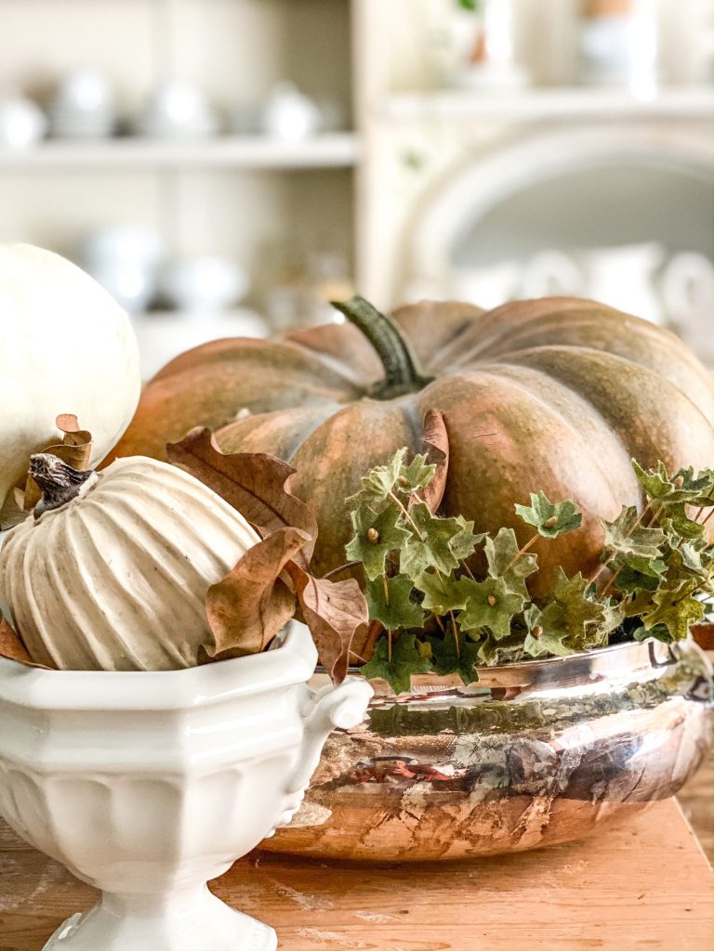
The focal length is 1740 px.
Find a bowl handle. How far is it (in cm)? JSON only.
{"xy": [325, 721], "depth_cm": 86.2}
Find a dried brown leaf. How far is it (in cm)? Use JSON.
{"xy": [246, 484], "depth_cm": 89.4}
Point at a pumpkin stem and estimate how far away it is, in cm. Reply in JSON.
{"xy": [386, 349], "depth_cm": 102.0}
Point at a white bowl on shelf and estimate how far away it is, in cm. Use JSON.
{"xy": [203, 283], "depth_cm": 237.0}
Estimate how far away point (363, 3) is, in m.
2.266
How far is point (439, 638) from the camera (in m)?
0.915
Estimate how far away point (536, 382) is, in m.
0.987
